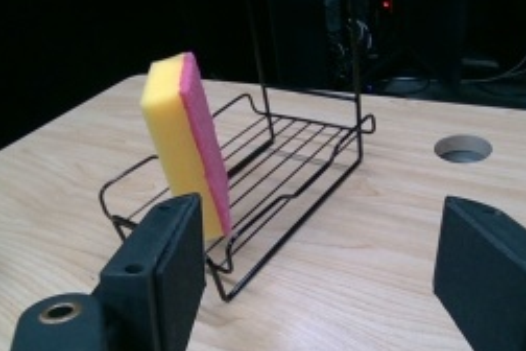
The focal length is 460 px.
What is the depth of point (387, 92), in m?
1.958
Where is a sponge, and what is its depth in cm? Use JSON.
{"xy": [178, 115], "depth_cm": 25.9}
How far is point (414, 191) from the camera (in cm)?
37.9
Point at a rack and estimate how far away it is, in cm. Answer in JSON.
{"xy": [291, 155], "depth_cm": 45.9}
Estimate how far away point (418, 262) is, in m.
0.316
